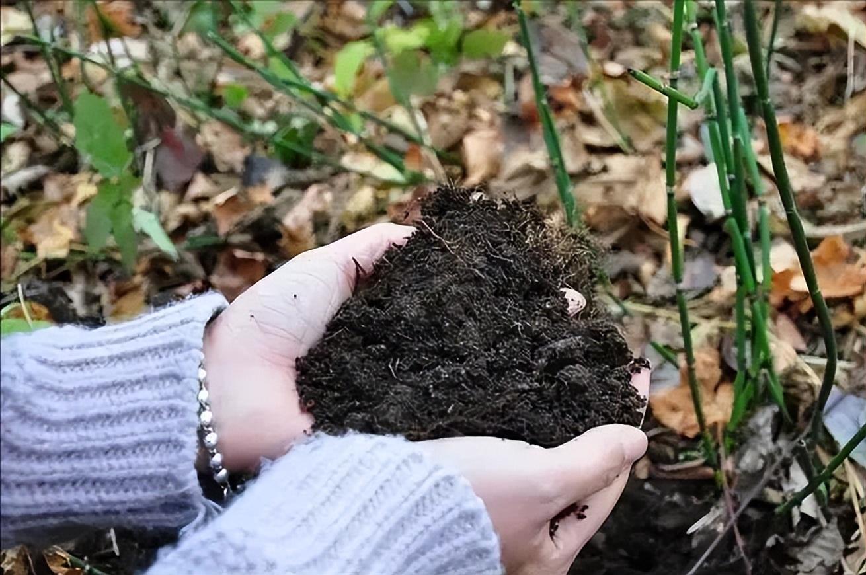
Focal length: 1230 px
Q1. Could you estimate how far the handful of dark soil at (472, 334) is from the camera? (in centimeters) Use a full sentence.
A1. The handful of dark soil at (472, 334) appears at a camera distance of 46.1 cm.

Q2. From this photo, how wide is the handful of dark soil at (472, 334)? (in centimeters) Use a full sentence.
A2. From the image, the width of the handful of dark soil at (472, 334) is estimated at 12.0 cm.

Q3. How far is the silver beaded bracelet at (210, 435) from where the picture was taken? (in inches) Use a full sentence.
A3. The silver beaded bracelet at (210, 435) is at a depth of 17.6 in.

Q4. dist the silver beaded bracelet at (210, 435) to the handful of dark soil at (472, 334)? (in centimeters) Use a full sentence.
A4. Taking depth into account, the silver beaded bracelet at (210, 435) and the handful of dark soil at (472, 334) are 10.3 cm apart.

